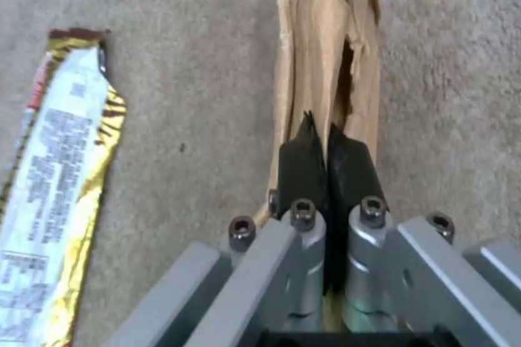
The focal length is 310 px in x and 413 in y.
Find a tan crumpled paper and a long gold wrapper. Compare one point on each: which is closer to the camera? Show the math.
Tan crumpled paper: pixel (328, 3), depth ≈ 12.6 cm
Long gold wrapper: pixel (52, 191), depth ≈ 18.4 cm
Compare the depths: 12.6 < 18.4
Answer: tan crumpled paper
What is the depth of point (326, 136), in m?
0.123
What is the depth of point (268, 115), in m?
0.195
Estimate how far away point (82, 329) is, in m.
0.174
